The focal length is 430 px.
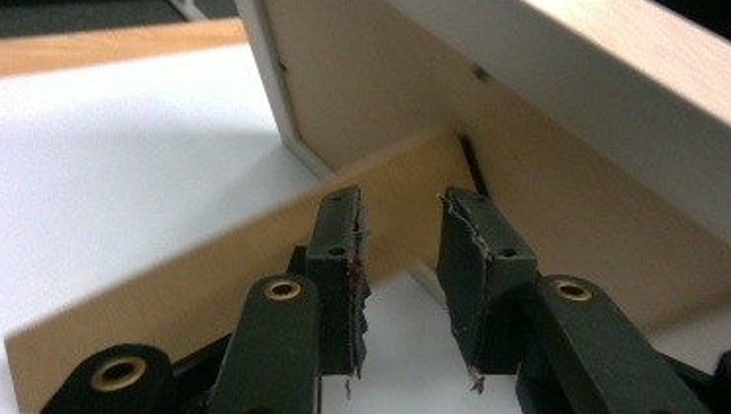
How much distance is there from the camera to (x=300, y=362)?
2.24 inches

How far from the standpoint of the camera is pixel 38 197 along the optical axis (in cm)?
23.4

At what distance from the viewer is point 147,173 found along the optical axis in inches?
10.49

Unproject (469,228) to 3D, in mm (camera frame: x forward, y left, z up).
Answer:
(89, -22, -5)

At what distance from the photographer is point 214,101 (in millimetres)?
335

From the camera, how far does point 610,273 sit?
5.73 inches

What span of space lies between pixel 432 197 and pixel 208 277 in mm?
92

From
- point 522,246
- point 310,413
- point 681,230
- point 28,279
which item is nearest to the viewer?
point 310,413

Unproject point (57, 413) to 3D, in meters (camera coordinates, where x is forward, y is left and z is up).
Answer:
(0.049, 0.036, -0.024)

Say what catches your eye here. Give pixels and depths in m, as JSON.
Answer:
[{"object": "wooden prop strut", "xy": [191, 289], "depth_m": 0.158}]

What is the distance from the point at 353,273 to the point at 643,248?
100mm

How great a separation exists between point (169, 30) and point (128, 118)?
0.175 metres

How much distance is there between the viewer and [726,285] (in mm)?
117

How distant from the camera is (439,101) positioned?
16.8 centimetres

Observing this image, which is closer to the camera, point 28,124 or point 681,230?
point 681,230

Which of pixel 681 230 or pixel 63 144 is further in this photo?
pixel 63 144

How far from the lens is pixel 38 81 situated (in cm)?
29.7

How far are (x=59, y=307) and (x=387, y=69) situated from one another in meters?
0.187
